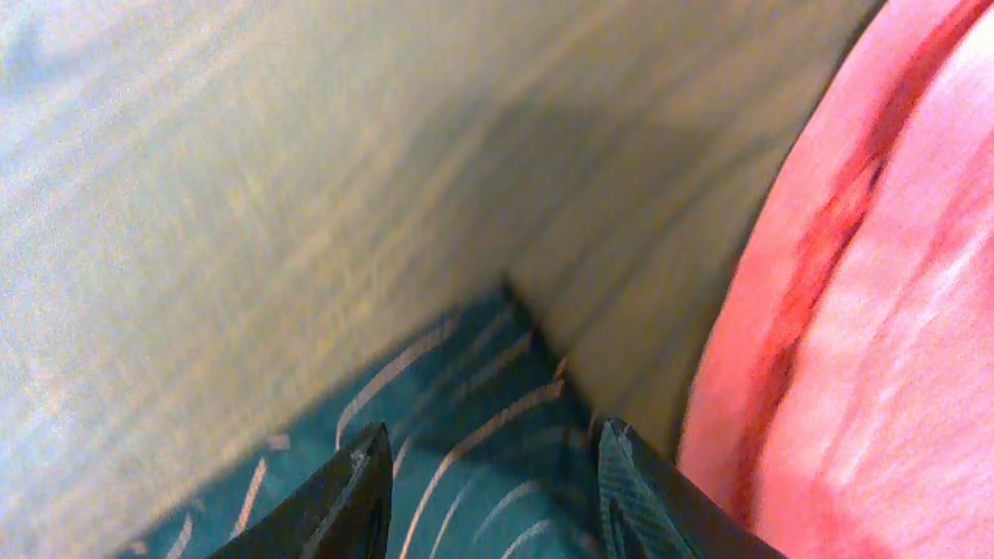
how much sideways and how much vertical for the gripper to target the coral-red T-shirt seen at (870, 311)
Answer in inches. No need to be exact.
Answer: right by 3 inches / up by 1 inch
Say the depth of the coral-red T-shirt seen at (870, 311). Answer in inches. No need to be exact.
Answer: about 4 inches
